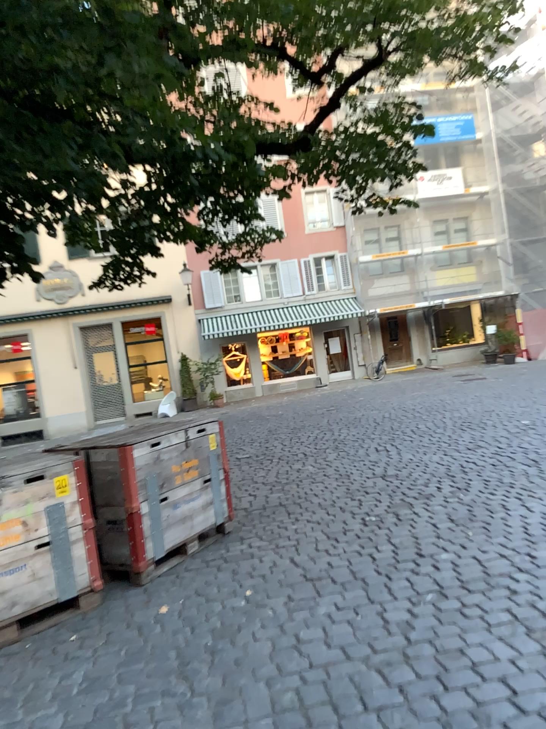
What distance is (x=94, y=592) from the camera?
12.5 feet

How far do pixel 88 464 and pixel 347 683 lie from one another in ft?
7.82

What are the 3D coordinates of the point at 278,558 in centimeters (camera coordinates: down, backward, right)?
(140, -418, 5)

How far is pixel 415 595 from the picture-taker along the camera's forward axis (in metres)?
3.33

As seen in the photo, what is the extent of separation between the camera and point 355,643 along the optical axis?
2857mm

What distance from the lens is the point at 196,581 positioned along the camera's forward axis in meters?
3.95

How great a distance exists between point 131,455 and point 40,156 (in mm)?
2119

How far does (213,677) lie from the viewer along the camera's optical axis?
272cm

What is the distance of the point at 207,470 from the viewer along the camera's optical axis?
495 cm

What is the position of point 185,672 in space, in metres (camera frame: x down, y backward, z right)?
(1.47, -2.80, -0.41)

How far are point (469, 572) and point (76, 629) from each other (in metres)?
2.31

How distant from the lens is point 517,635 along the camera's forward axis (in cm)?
277

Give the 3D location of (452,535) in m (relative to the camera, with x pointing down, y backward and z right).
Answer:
(1.24, -4.18, 1.26)

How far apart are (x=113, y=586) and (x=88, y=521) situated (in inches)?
21.9

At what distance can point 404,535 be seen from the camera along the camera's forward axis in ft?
14.1

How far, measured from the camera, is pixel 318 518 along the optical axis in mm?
4934
